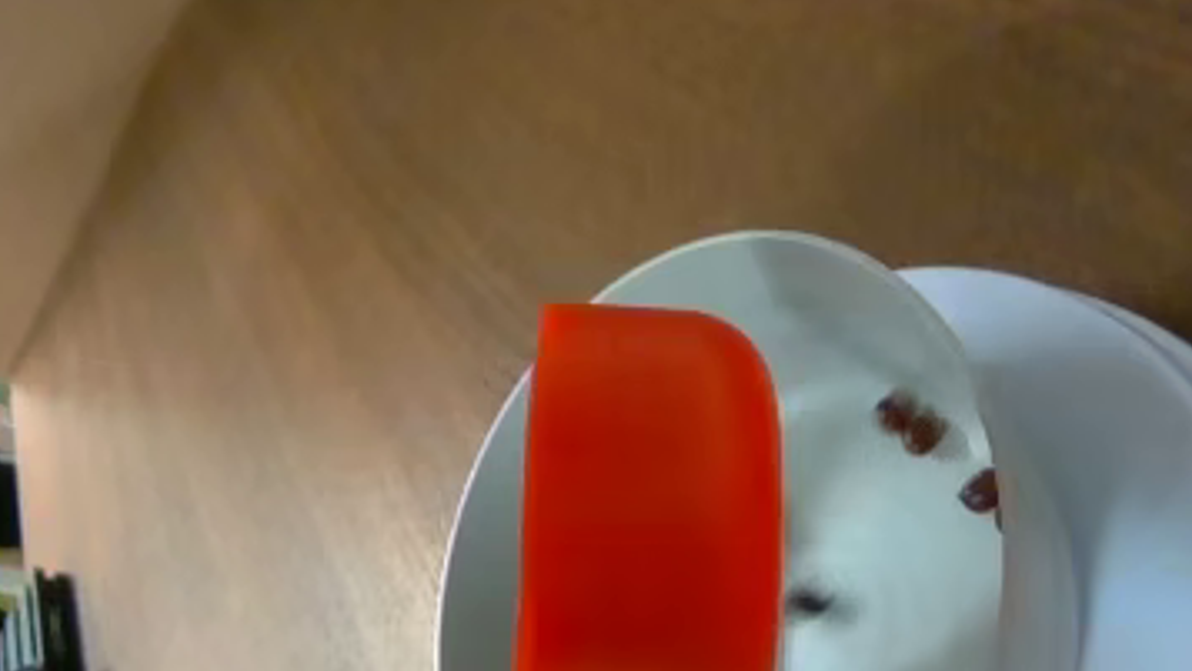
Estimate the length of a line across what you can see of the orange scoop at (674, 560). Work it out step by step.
Actual size ≈ 2.4 cm
Endpoints: (523, 550), (779, 567)
Apparent size = √((779 - 523)² + (567 - 550)²) = 257 px
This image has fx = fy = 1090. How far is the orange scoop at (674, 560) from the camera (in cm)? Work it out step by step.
Depth = focal length × actual size / apparent size = 1090 × 2.4 / 257 = 10.2 cm
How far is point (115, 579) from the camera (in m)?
0.614
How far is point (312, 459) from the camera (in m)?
0.471
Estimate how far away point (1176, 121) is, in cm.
22.2
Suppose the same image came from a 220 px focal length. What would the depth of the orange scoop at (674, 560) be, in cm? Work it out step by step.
Depth = focal length × actual size / apparent size = 220 × 2.4 / 257 = 2.1 cm
